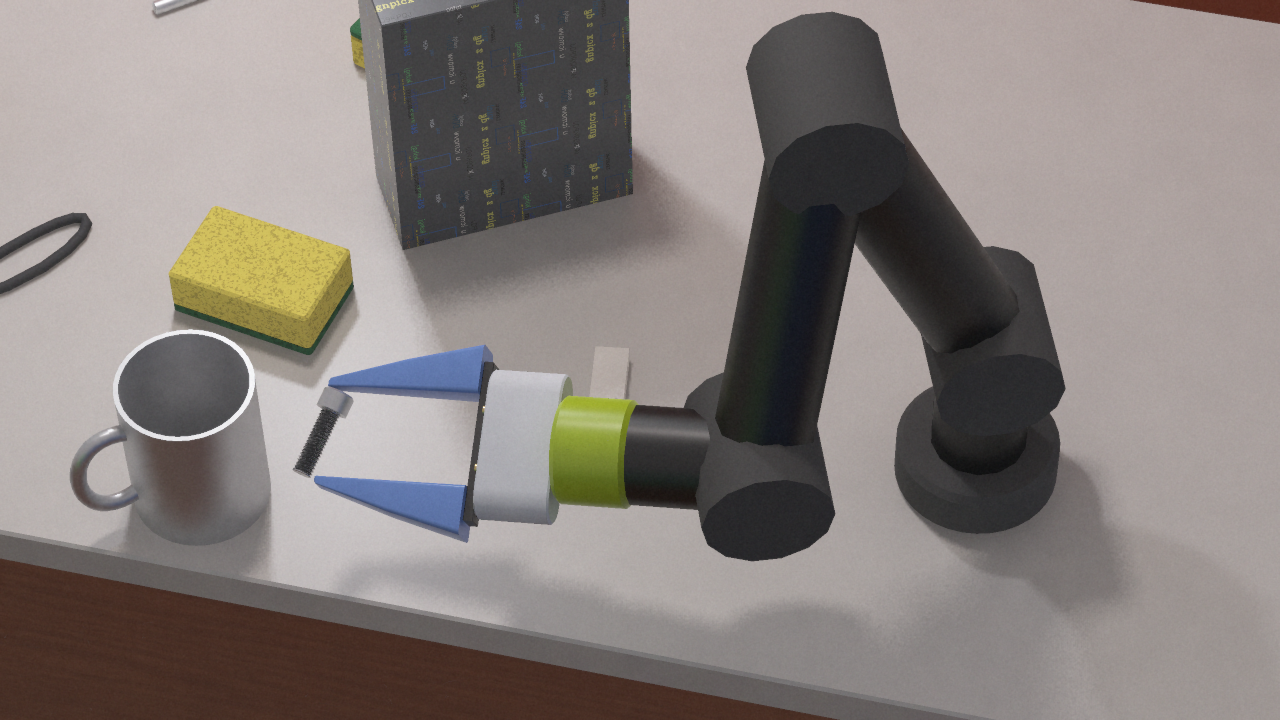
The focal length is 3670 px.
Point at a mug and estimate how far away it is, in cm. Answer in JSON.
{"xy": [185, 471], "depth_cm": 213.1}
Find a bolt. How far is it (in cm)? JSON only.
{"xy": [321, 431], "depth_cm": 209.8}
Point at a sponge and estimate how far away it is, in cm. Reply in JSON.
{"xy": [261, 280], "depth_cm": 226.9}
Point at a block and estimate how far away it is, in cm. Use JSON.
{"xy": [610, 372], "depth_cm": 225.2}
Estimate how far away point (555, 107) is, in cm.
227.2
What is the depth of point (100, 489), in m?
2.215
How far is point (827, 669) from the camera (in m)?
2.127
